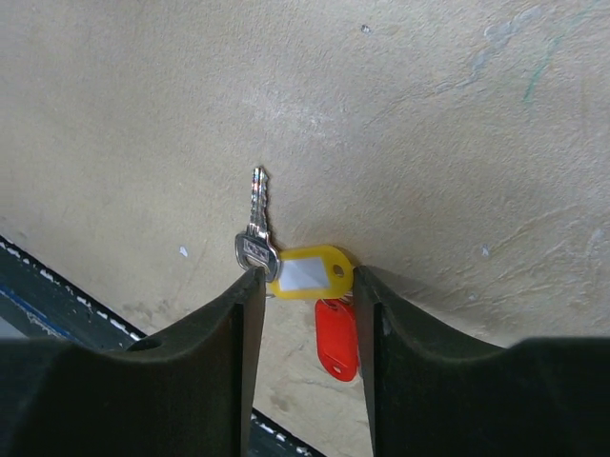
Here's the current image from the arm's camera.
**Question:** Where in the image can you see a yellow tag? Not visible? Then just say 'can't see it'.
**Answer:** (304, 271)

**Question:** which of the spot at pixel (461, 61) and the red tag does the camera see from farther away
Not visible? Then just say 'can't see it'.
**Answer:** red tag

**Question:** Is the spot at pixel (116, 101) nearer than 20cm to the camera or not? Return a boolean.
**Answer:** true

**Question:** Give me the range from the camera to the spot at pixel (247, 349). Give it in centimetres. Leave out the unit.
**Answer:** 10.1

